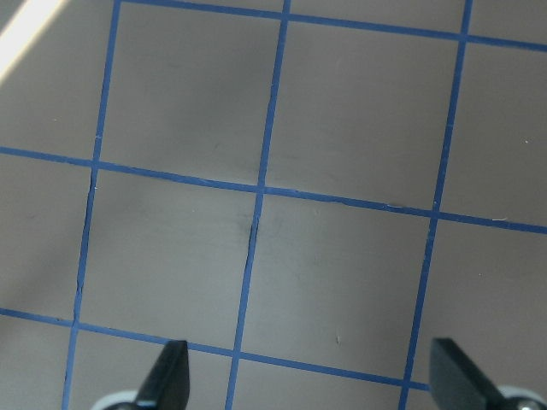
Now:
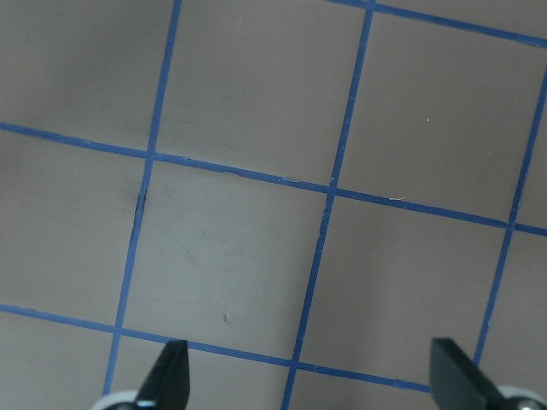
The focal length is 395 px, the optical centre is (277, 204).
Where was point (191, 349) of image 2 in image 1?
[304, 371]
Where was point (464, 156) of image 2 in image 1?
out of view
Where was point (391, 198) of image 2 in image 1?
[493, 219]
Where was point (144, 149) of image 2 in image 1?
[255, 183]
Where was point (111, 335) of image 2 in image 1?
[230, 359]
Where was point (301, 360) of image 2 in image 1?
[412, 379]
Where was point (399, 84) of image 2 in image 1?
[496, 109]
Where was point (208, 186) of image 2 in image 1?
[315, 216]
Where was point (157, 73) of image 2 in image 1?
[265, 114]
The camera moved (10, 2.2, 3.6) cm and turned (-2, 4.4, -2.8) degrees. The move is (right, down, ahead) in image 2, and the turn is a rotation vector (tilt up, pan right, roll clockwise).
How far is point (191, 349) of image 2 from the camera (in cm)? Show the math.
Match in image 1: (304, 371)
Lens distortion: small
Corrected for the turn = (304, 371) rotated by (2, -4.4, 2.8) degrees = (266, 355)
Disparity in x = 266 − 191 = 75 px
Pixels from centre = 266 − 277 = -11 px
Depth = (focal length × move right − pixels from centre × move ahead) ÷ disparity = (395 × 10 − (-11) × 3.6) ÷ 75 = (3950 − (-39.6)) ÷ 75 = 3989.6 ÷ 75 = 53.2 cm
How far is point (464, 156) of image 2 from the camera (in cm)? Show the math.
Match in image 1: out of view, so can't triangulate
Depth ≈ 51.4 cm
